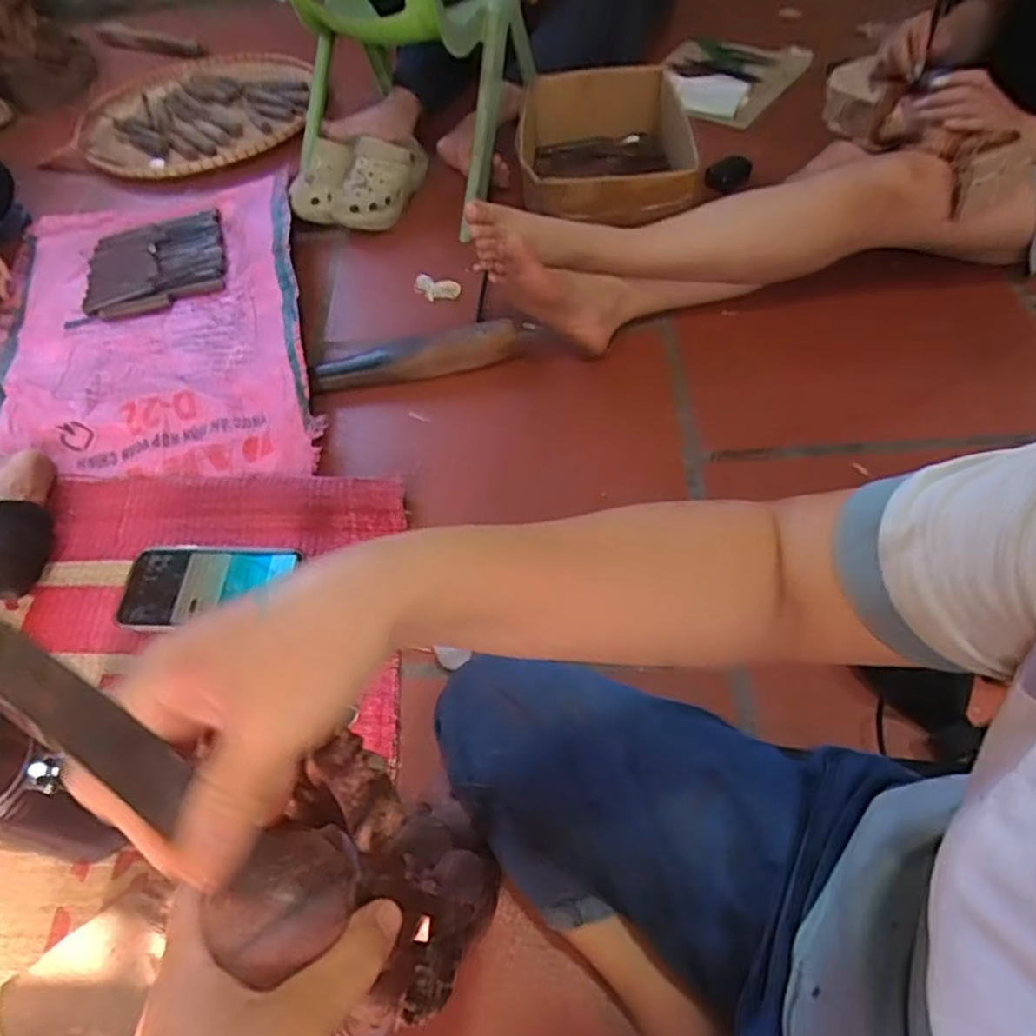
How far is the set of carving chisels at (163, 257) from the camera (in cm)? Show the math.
Opposite edges: (85, 291), (226, 256)
True span ≈ 23.8 cm
Span in the image = √((226 - 85)² + (291 - 256)²) = 145 px
Focal length ≈ 670 px
Distance from the camera = focal length · true span / span in the image = 670 · 23.8 / 145 = 110.0 cm
